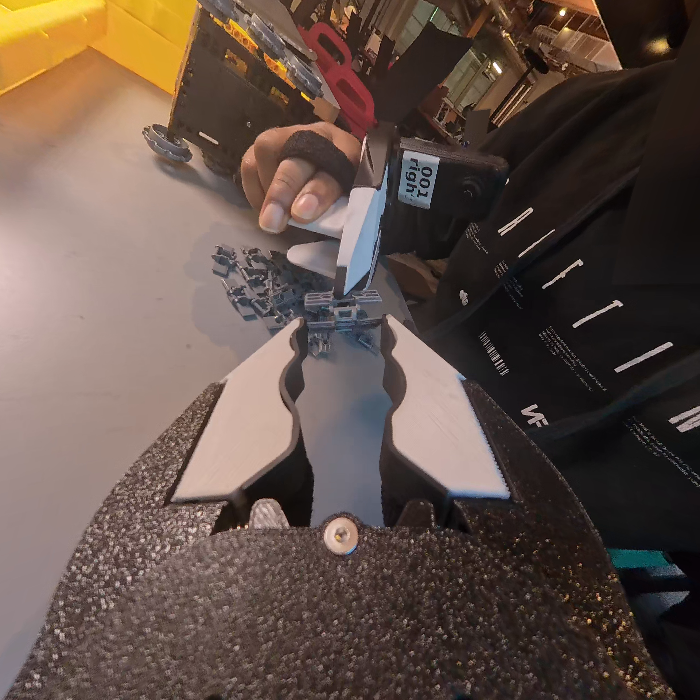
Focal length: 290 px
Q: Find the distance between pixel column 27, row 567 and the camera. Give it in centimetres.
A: Estimated at 10.5 centimetres.
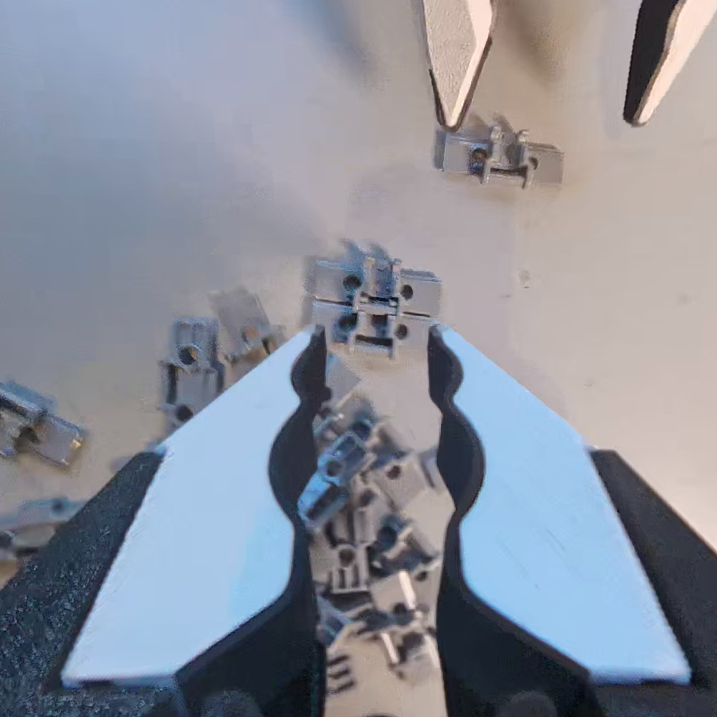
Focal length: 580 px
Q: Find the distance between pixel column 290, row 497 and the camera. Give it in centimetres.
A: Estimated at 9.8 centimetres.
